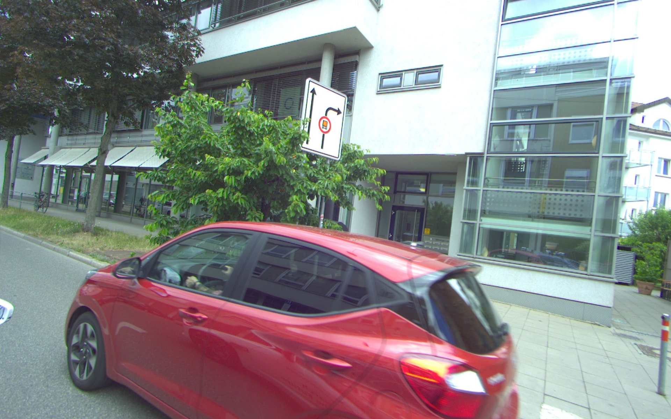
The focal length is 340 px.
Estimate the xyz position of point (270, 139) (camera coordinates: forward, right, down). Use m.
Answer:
(5.11, -0.99, -1.14)

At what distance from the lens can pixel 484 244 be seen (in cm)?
1044

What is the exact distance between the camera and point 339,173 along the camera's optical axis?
22.1 ft

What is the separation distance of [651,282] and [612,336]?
12.2 m

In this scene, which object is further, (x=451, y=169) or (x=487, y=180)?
(x=451, y=169)

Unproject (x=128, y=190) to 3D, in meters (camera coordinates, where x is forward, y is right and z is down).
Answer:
(20.97, -12.66, -1.68)

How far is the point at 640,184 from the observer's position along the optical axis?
107 feet

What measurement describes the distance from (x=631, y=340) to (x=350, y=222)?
25.2 feet

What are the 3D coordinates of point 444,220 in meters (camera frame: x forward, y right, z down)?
(16.16, 5.02, 0.08)

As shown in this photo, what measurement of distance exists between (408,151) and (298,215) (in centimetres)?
606

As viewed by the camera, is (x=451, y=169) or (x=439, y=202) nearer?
(x=451, y=169)

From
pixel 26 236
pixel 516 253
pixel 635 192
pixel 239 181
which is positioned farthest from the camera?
pixel 635 192

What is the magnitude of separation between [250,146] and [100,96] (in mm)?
9192

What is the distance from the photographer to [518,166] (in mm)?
14694

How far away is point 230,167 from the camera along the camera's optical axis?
5507mm

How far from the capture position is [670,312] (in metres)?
10.8

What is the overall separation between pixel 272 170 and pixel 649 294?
18550 mm

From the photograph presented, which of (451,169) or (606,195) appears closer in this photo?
(606,195)

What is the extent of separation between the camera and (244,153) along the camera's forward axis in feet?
19.5

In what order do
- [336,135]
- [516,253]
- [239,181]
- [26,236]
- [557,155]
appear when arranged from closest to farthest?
[239,181]
[336,135]
[557,155]
[26,236]
[516,253]

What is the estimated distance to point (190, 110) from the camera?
5950 millimetres

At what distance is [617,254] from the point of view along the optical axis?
7662 millimetres

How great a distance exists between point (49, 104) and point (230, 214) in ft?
44.3
